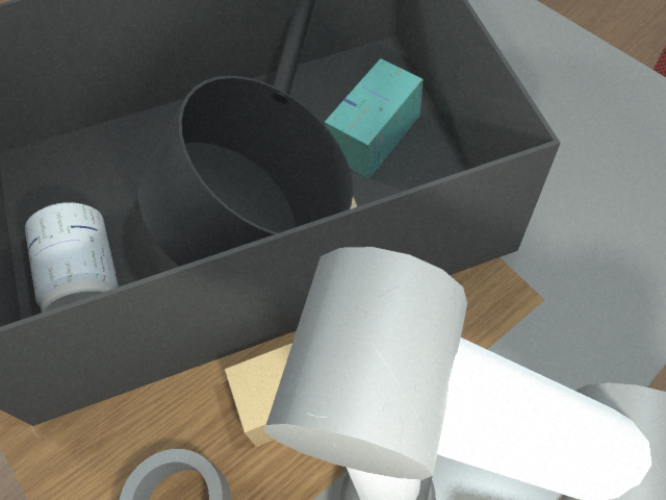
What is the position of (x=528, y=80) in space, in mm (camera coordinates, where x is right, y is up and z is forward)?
(283, 245, 936)

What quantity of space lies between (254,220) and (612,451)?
0.508 metres

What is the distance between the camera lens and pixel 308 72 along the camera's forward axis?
96.3 cm

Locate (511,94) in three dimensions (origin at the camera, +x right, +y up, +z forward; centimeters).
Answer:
(18.6, 16.2, 67.2)

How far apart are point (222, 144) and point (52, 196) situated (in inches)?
10.32

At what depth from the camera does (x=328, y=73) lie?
960 mm

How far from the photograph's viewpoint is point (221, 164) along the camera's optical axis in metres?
0.782

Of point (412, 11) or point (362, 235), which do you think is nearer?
point (362, 235)

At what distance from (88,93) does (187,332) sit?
0.400 m

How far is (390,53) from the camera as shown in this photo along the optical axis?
38.24 inches

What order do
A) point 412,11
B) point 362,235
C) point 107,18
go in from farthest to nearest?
point 412,11 > point 107,18 > point 362,235

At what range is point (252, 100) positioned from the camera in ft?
2.424

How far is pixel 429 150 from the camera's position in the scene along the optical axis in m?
0.884

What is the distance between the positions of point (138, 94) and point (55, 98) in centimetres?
10.5

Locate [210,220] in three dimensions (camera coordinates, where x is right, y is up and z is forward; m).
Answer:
(-0.114, 0.028, 0.620)

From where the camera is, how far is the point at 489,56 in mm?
693

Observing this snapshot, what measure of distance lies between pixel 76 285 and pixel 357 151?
36.5cm

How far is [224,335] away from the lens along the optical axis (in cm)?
72.0

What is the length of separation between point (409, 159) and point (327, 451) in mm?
640

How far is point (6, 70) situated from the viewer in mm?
819

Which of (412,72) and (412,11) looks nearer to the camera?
(412,11)

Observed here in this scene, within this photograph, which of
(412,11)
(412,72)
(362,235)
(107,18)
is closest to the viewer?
(362,235)

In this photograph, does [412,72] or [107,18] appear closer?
[107,18]
